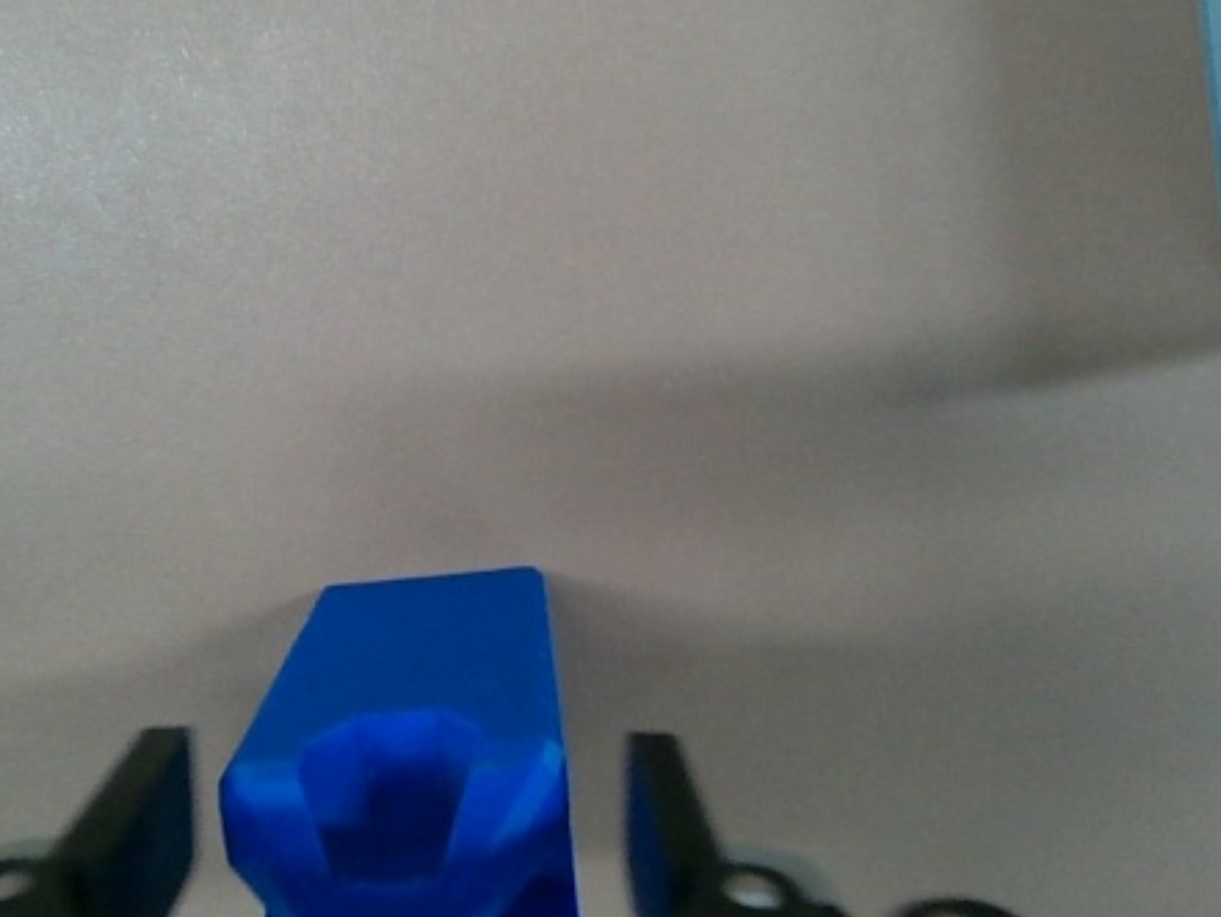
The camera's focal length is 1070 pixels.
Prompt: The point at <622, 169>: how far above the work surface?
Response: It's 0.000 metres up.

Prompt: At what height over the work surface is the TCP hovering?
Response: The drop is 0.060 metres.

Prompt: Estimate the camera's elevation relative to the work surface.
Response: It's 0.208 metres up.

